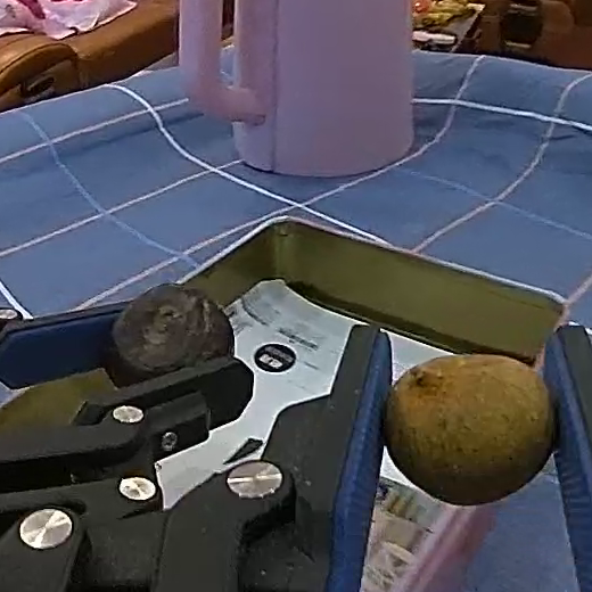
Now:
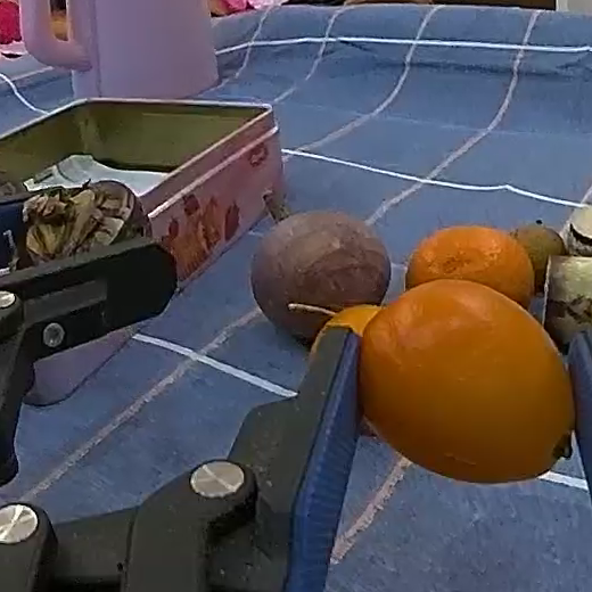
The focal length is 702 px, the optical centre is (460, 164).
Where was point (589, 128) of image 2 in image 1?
out of view
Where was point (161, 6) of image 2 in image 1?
[357, 56]
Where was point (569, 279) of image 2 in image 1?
out of view
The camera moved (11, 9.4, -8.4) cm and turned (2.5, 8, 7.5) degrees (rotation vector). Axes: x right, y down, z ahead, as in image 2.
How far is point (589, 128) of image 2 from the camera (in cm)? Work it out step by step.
In image 1: out of view, so can't triangulate
Estimated depth ≈ 46.2 cm
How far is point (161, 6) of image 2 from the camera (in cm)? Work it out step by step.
In image 1: (357, 56)
Lens distortion: too large to triangulate
Estimated depth ≈ 54.1 cm
